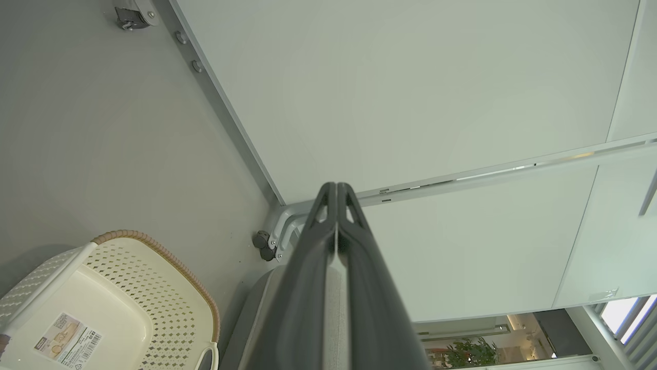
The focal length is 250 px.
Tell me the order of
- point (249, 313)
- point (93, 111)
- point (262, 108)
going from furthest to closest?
point (262, 108) → point (249, 313) → point (93, 111)

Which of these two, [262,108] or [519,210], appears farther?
[519,210]

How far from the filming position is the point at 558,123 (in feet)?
2.489

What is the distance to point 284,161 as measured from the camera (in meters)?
0.920

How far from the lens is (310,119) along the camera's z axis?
2.680 feet

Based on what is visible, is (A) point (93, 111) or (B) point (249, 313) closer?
(A) point (93, 111)

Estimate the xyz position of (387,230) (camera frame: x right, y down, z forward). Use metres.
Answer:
(0.255, 0.225, 1.089)

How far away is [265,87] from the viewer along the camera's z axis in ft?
2.507

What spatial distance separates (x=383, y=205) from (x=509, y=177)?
45.8 cm

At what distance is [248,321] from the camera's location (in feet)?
2.172

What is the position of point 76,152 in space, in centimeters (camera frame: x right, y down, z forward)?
(-45.9, -4.7, 43.7)

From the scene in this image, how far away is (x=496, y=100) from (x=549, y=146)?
0.274m

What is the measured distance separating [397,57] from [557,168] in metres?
0.697

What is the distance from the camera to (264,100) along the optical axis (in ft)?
2.592

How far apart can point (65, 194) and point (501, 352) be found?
19.267 ft

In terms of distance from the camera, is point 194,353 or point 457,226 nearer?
point 194,353

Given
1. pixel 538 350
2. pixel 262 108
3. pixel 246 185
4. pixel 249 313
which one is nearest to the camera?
pixel 249 313

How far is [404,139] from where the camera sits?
83.4cm

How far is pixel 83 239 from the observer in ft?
1.390

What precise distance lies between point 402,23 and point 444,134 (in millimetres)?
362

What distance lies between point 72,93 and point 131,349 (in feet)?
1.621

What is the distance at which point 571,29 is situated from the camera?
23.82 inches

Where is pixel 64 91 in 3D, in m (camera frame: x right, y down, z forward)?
(-0.483, -0.159, 0.432)
